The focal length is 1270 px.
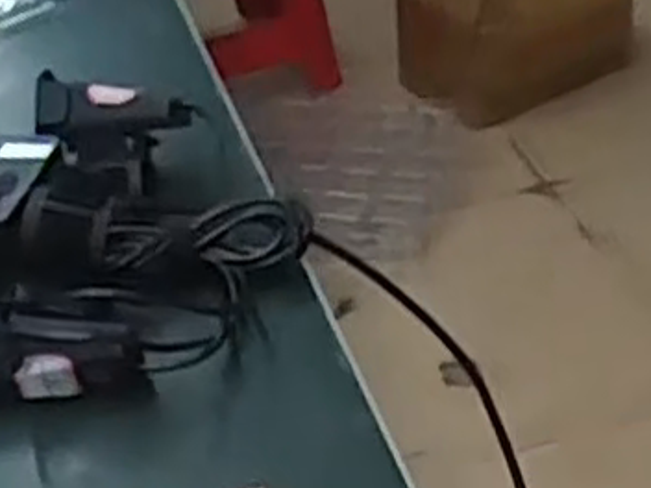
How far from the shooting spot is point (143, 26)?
0.82 metres

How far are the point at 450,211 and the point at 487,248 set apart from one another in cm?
7.8

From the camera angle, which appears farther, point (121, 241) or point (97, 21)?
point (97, 21)

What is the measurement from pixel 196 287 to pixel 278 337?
0.05m

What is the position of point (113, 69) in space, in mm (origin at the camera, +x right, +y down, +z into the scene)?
(-137, -113, 824)

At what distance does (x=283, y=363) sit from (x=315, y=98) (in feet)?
5.53

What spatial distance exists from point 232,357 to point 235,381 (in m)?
0.01

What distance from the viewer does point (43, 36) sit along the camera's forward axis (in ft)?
2.70

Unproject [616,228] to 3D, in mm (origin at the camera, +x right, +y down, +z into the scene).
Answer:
(458, -24, 1992)

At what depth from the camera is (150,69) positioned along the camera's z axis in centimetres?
82.0

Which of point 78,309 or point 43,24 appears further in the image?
point 43,24

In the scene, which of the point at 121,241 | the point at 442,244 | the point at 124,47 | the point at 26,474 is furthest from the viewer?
the point at 442,244

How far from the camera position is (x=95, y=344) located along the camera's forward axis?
1.692ft

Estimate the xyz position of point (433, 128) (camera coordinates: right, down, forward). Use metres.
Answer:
(0.170, -0.181, 1.993)

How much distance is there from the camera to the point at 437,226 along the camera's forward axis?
1877 mm

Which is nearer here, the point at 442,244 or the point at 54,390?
the point at 54,390

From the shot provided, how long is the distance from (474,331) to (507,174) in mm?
286

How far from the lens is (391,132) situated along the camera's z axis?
2016 millimetres

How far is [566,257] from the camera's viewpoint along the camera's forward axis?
193.1cm

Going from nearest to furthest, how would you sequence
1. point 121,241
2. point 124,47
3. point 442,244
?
point 121,241, point 124,47, point 442,244

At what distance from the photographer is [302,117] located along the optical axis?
2.22m

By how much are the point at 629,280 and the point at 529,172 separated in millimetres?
226

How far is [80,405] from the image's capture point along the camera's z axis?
1.717 ft
